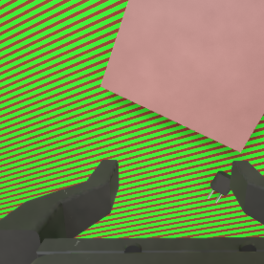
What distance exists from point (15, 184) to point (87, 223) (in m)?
0.379

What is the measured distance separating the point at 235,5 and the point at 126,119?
19.6 cm

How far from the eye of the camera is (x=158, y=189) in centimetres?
34.9

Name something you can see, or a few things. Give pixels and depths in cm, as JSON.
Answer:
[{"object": "box", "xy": [206, 44], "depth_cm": 24.3}, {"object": "plug", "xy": [220, 185], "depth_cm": 29.7}]

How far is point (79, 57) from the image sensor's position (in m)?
0.327

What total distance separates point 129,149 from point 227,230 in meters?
0.194

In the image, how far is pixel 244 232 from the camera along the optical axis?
32.4 cm

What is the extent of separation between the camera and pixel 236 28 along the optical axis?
0.751ft

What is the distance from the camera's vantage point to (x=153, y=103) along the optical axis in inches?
11.12

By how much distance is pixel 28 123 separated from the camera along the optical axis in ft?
1.264

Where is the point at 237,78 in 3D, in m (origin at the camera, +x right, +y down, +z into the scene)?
(0.120, -0.060, 0.242)

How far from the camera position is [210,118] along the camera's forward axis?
0.868 ft

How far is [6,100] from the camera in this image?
38.5cm

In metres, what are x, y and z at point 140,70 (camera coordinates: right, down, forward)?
(0.011, -0.075, 0.276)
